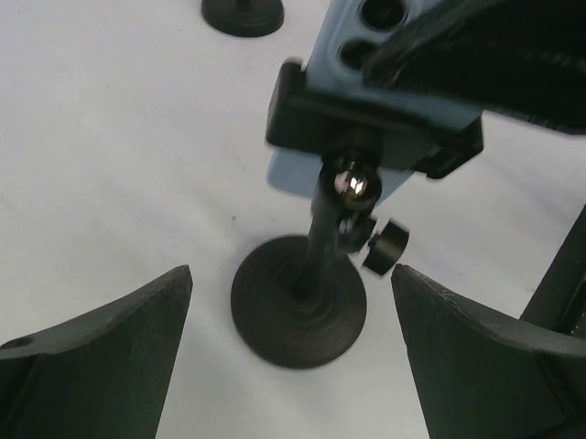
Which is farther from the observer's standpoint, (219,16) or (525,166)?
(219,16)

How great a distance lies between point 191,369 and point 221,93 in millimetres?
299

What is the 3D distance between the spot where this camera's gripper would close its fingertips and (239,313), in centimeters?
14.9

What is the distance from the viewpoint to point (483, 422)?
7.4 centimetres

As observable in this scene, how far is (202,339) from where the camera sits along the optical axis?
281mm

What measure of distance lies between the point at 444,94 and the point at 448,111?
0.016 m

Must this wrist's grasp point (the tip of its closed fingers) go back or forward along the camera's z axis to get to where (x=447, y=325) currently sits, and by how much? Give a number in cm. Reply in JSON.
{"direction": "back", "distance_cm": 5.9}

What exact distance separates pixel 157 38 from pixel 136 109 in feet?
0.405

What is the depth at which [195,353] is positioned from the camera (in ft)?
0.903

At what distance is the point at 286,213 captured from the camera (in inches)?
13.64

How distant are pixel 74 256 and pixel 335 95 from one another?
0.269 meters

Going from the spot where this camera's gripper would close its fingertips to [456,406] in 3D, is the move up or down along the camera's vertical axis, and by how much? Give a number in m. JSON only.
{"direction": "down", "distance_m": 0.027}

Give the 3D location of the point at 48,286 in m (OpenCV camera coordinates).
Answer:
(-0.200, 0.052, 0.286)

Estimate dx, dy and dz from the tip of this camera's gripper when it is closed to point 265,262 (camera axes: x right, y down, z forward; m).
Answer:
(-0.024, 0.015, 0.151)

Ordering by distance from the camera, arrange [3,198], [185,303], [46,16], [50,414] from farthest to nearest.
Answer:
[46,16], [3,198], [185,303], [50,414]

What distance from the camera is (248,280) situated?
0.957 ft

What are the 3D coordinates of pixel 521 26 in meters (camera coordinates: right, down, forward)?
(0.066, -0.058, 0.104)

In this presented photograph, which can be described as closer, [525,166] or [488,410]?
[488,410]

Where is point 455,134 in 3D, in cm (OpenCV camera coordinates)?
(6.9, -3.8, 15.4)

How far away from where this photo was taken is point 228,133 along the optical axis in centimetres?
38.6

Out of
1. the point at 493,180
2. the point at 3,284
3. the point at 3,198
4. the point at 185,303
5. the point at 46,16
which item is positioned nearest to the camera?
the point at 185,303

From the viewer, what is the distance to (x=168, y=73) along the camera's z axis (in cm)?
41.9

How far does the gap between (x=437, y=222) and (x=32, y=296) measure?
1.205ft

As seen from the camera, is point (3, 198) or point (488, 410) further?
point (3, 198)

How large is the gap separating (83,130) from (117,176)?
0.071 m

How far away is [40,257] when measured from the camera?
0.296 metres

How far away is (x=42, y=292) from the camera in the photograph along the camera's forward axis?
0.928 feet
